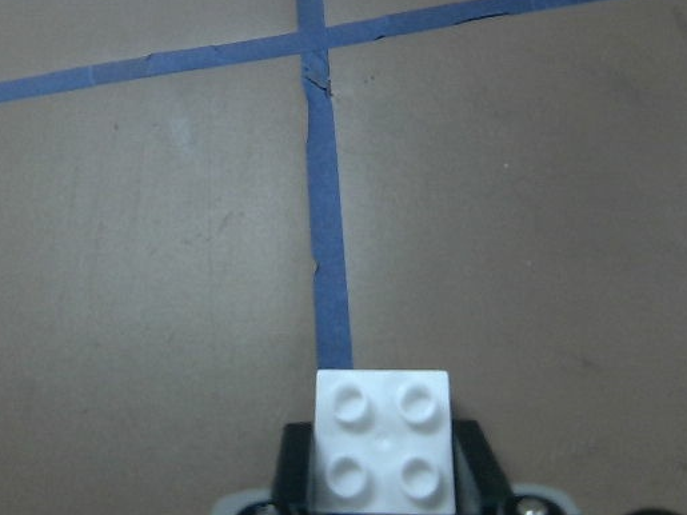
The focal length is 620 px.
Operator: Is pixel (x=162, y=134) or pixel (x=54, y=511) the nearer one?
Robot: pixel (x=54, y=511)
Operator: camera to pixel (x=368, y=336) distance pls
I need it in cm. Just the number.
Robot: 17.5
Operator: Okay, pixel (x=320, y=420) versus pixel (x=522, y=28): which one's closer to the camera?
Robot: pixel (x=320, y=420)
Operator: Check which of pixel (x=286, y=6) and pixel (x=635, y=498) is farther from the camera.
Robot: pixel (x=286, y=6)
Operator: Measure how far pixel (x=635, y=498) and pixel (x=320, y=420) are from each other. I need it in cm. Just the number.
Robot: 7.7
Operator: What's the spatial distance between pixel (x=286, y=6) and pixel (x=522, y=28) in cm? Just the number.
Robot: 8.6
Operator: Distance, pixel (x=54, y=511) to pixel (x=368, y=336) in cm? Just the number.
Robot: 9.9
